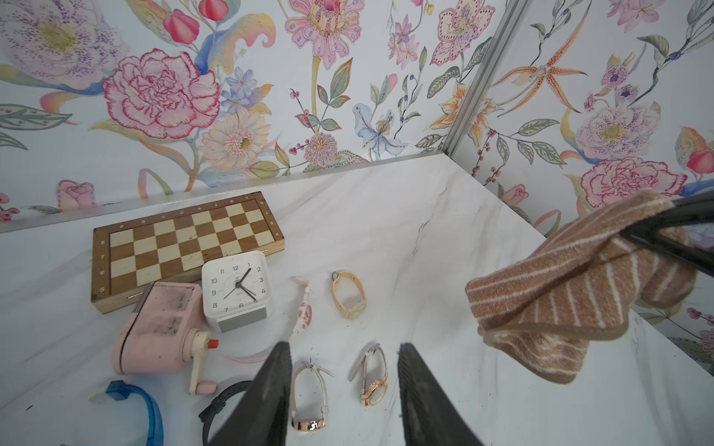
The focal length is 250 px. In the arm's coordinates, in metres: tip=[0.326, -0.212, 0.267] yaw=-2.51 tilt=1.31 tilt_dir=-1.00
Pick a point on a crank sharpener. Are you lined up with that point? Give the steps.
Crank sharpener: pixel (158, 331)
Where the gripper would land if lowered vertically: below the picture
Error right in the picture: about -0.172 m
Error up in the picture: about 0.085 m
Picture right, in the arm's axes = (cos(yaw), sin(yaw)) = (cos(-2.51), sin(-2.51)) = (-0.807, -0.590)
Picture up, in the arm's axes = (-sin(yaw), cos(yaw)) = (0.590, -0.807)
Move = error right * picture right + error up * picture up = -0.172 * (-0.807, -0.590) + 0.085 * (0.590, -0.807) = (0.189, 0.033) m
Goal = tip + move = (0.326, -0.212) + (0.189, 0.033) = (0.515, -0.179) m
Distance to move = sqrt(0.189^2 + 0.033^2) = 0.192 m
Lined up (within 0.02 m)? 0.192 >= 0.02, so no
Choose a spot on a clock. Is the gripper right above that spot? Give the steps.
Clock: pixel (235, 289)
Where the gripper would land if lowered vertically: below the picture
Error right in the picture: about -0.116 m
Error up in the picture: about 0.151 m
Picture right, in the arm's axes = (cos(yaw), sin(yaw)) = (cos(-2.51), sin(-2.51)) = (-0.807, -0.590)
Picture up, in the arm's axes = (-sin(yaw), cos(yaw)) = (0.590, -0.807)
Move = error right * picture right + error up * picture up = -0.116 * (-0.807, -0.590) + 0.151 * (0.590, -0.807) = (0.183, -0.053) m
Goal = tip + move = (0.326, -0.212) + (0.183, -0.053) = (0.509, -0.265) m
Distance to move = sqrt(0.183^2 + (-0.053)^2) = 0.191 m
Lined up (within 0.02 m)? 0.191 >= 0.02, so no
